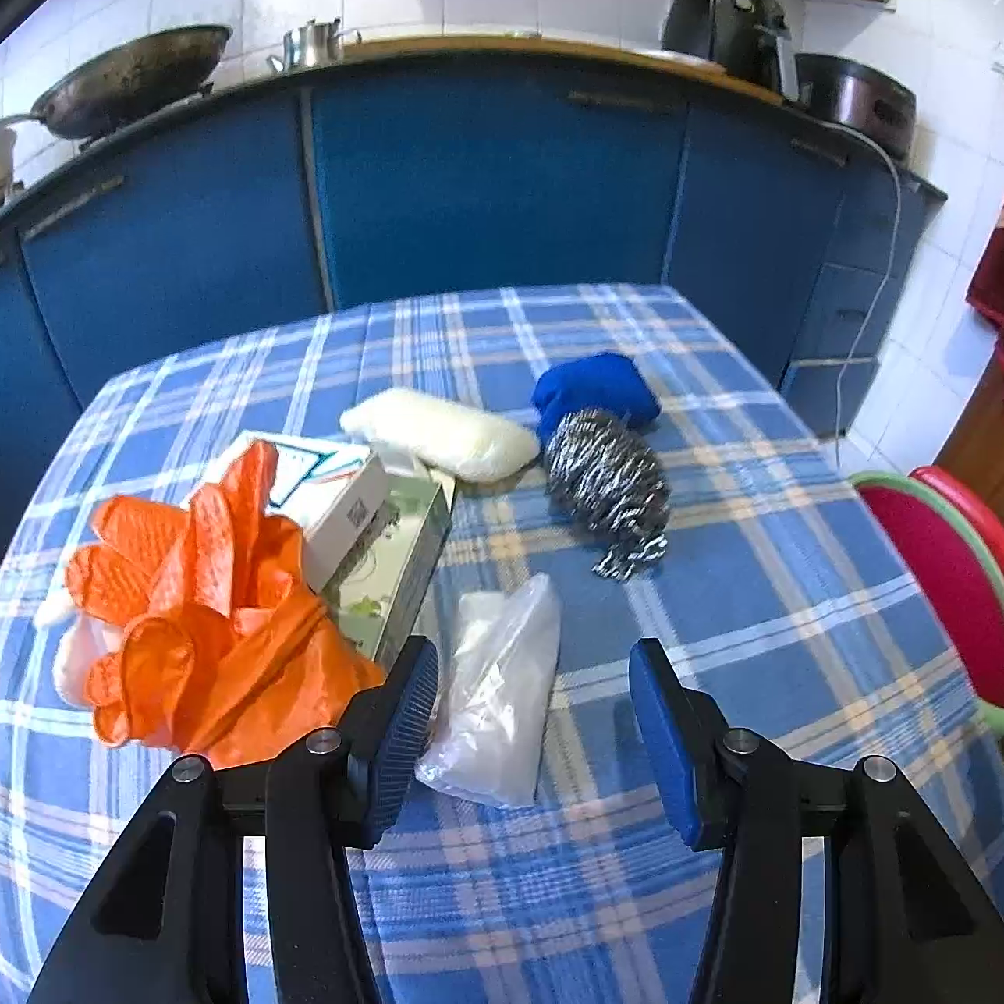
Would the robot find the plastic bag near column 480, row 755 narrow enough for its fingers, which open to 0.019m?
no
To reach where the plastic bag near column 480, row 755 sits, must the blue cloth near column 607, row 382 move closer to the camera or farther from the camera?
closer
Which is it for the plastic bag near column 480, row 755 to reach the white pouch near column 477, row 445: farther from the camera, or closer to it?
farther
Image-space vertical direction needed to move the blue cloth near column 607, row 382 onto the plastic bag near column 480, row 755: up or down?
down
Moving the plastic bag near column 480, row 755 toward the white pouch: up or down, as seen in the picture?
up
